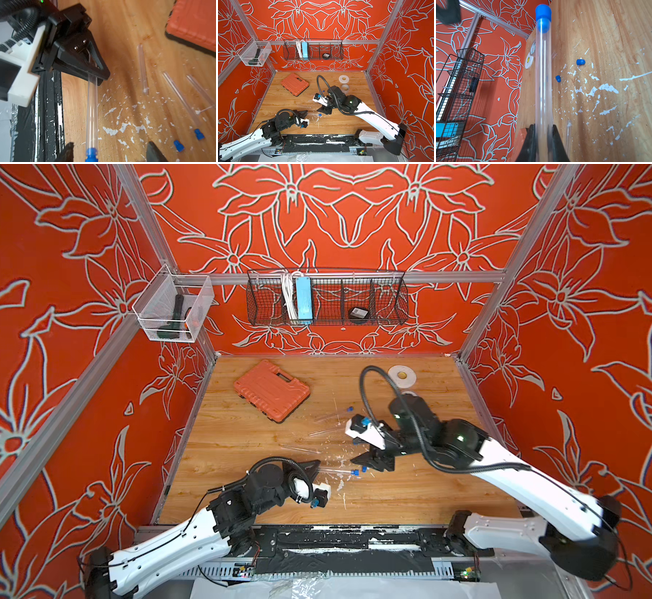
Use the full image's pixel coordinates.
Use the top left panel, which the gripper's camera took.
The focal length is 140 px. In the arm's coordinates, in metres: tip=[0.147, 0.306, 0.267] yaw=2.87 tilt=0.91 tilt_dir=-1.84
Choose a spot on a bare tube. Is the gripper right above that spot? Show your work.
Bare tube: at (143, 68)
Spot straight below the gripper: (112, 144)
Offset right in the image ≈ 0.092 m
Offset up in the image ≈ 0.188 m
Image right, in the arm's axes = (cos(yaw), sin(yaw)) = (cos(2.87), sin(2.87)) = (-0.963, 0.268)
Image up, in the arm's axes = (-sin(yaw), cos(yaw)) = (-0.268, -0.963)
Move = offset right * image right + offset up * image up = 0.092 * (-0.963, 0.268) + 0.188 * (-0.268, -0.963) = (-0.139, -0.156) m
Target = tip + move = (0.147, 0.306) + (-0.139, -0.156) = (0.008, 0.150) m
Length of the move = sqrt((-0.139)^2 + (-0.156)^2) = 0.209 m
Lined up (within 0.02 m)? 0.209 >= 0.02, so no
